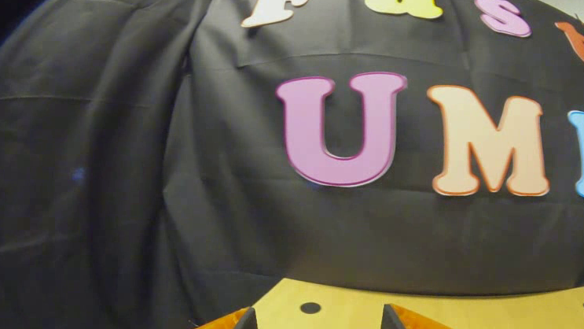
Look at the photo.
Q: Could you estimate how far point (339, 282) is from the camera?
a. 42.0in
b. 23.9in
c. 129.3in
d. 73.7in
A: b
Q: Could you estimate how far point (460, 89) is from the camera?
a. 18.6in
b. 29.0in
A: a
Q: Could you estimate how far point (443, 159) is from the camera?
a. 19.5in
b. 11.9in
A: a
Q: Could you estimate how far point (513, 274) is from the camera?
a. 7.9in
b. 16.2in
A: b
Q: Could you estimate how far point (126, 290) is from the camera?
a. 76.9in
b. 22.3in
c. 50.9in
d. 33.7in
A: b
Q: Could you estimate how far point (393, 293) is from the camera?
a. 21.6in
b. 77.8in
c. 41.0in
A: a
